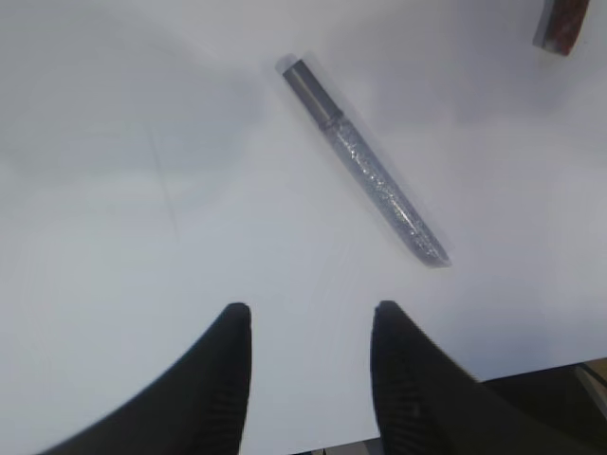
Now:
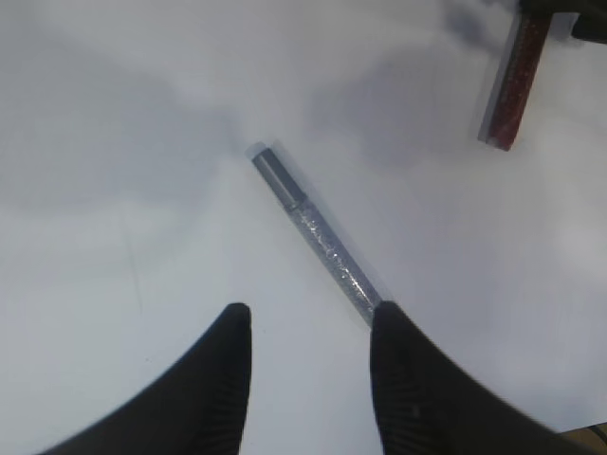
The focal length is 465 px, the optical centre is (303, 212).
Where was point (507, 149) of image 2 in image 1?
[566, 54]
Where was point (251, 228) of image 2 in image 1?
[285, 149]
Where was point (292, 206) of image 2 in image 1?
[327, 123]
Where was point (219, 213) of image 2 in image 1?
[250, 134]
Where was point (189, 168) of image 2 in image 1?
[217, 85]
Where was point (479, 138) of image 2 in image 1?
[534, 42]
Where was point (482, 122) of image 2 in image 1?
[539, 23]
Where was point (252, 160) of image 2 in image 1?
[283, 74]
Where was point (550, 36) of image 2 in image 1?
out of view
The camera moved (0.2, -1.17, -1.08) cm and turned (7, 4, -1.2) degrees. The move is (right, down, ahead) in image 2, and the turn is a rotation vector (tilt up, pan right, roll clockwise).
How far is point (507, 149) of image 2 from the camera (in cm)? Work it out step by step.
In image 1: (566, 54)
Lens distortion: small
Without the rotation = (566, 54) rotated by (-7, -4, 1.2) degrees = (520, 124)
Shift in y = 124 - 149 = -25 px
Pixels from centre = 124 - 212 = -88 px
Depth = (focal length * move down - pixels from centre * move ahead) / shift = (465 * (-1.17) - (-88) * (-1.08)) / (-25) = (-544.05 - 95.04) / (-25) = -639.09 / (-25) = 25.6 cm
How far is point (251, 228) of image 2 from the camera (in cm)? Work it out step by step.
In image 1: (285, 149)
Lens distortion: small
Without the rotation = (285, 149) rotated by (-7, -4, 1.2) degrees = (253, 205)
Shift in y = 205 - 228 = -23 px
Pixels from centre = 205 - 212 = -7 px
Depth = (focal length * move down - pixels from centre * move ahead) / shift = (465 * (-1.17) - (-7) * (-1.08)) / (-23) = (-544.05 - 7.56) / (-23) = -551.61 / (-23) = 24.0 cm
